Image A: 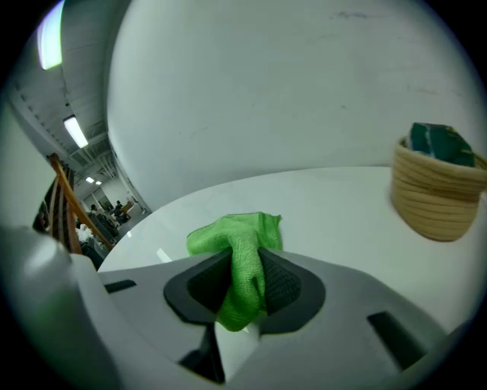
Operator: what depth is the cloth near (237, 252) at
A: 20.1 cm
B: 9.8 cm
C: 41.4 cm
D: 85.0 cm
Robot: B
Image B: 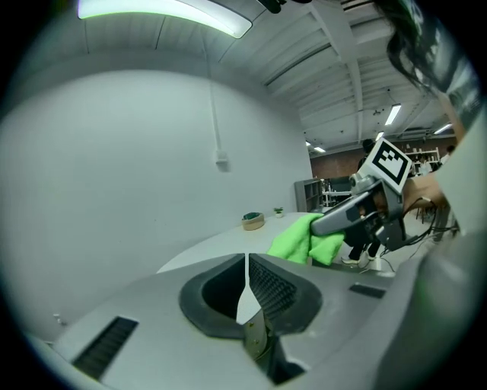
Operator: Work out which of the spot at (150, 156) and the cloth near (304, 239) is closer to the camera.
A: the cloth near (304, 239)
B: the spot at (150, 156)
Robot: A
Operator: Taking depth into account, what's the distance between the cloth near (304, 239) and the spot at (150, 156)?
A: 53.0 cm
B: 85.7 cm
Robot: B
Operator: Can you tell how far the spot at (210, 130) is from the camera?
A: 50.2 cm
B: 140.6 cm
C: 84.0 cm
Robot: C
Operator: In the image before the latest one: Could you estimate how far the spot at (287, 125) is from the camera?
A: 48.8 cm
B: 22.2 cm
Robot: B
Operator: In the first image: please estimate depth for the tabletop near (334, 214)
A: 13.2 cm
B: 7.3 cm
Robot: A
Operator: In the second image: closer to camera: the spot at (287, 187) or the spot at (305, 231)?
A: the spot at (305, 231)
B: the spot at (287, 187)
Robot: A
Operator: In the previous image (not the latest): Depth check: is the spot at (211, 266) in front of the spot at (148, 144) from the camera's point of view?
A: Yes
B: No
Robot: A
